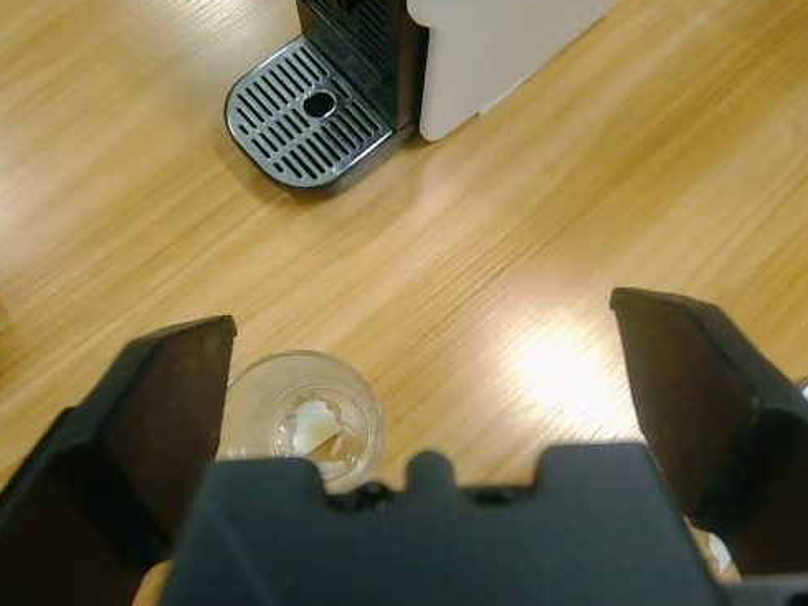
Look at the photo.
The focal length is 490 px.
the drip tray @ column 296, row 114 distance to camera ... 11.3 inches.
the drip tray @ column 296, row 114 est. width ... 3.3 inches.
